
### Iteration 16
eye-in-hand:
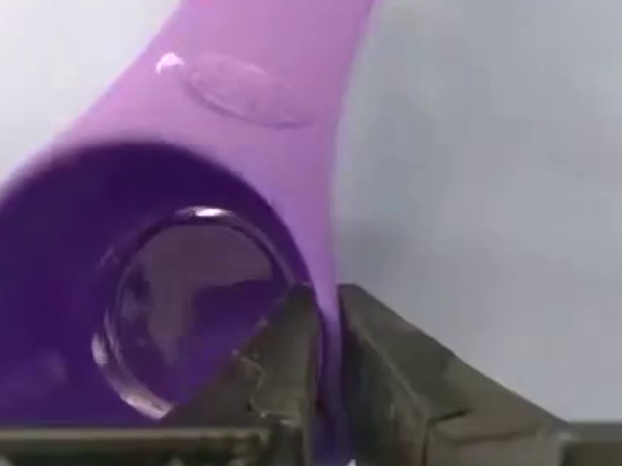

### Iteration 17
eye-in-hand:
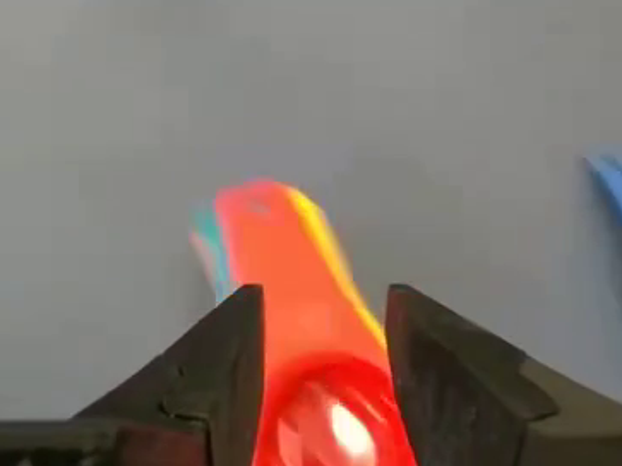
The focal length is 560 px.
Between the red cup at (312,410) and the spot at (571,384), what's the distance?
Approx. 12.6 centimeters
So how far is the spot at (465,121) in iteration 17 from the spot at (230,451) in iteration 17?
Approx. 28.3 centimeters
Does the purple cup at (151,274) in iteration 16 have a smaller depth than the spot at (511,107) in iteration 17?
Yes
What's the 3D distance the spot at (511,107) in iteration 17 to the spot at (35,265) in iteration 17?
Approx. 27.3 centimeters
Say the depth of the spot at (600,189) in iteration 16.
Approx. 16.1 centimeters
